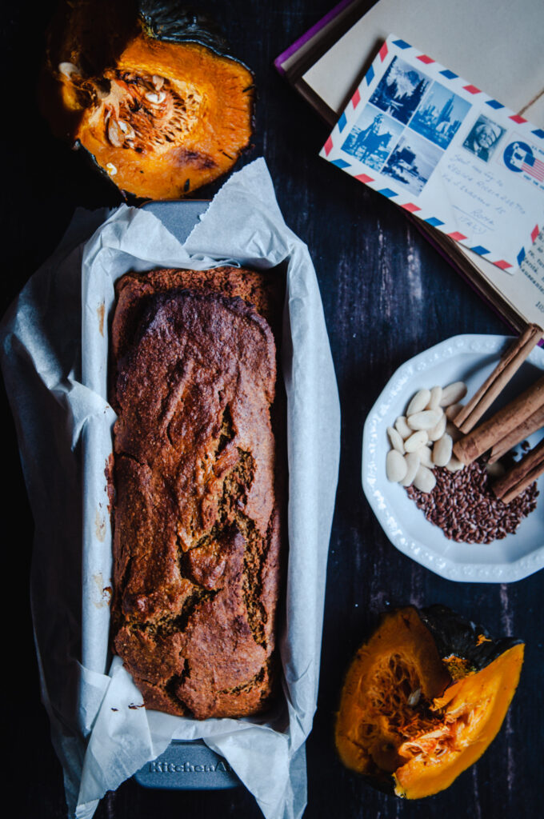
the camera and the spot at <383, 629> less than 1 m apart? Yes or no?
yes
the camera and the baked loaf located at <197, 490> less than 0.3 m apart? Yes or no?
no
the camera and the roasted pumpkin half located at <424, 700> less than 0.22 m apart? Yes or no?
no
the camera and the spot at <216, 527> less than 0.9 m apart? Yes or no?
yes
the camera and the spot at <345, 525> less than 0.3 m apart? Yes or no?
no
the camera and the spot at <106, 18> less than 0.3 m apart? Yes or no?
no
